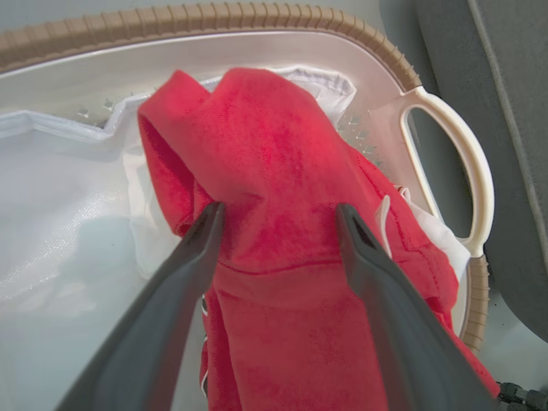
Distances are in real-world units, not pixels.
The distance from the spot at pixel (x=31, y=243) to the spot at pixel (x=166, y=16) is 14 cm.
The front-to-back separation from the spot at pixel (x=31, y=243) back to the spot at pixel (x=356, y=97) is 4 cm.
Looking through the camera, the spot at pixel (x=458, y=76) is about 32 cm away.
The estimated distance from the spot at pixel (x=411, y=322) to the spot at pixel (x=73, y=44) is 15 cm.
In the depth comparison of the spot at pixel (x=166, y=16) and the spot at pixel (x=61, y=275), the closer one is the spot at pixel (x=166, y=16).
The depth of the spot at pixel (x=411, y=322) is 7 cm.
In camera coordinates, the spot at pixel (x=73, y=44) has a depth of 10 cm.
